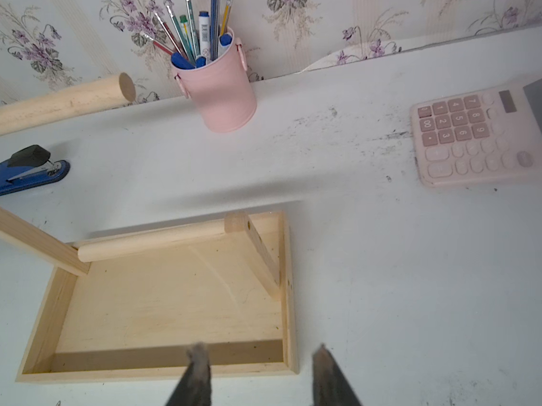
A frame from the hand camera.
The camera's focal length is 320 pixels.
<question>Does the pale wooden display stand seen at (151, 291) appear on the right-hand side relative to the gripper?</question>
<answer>no</answer>
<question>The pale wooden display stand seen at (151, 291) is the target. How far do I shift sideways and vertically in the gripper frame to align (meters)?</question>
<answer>left: 0.129 meters, then down: 0.199 meters</answer>
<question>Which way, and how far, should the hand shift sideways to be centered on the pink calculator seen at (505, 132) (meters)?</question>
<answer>right: 0.271 meters</answer>
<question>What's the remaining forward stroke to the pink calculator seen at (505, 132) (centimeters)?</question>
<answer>27.7 centimeters</answer>
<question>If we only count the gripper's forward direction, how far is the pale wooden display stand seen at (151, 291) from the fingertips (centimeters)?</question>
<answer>23.4 centimeters</answer>
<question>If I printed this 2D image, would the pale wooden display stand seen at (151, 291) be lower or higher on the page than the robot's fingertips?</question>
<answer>higher</answer>
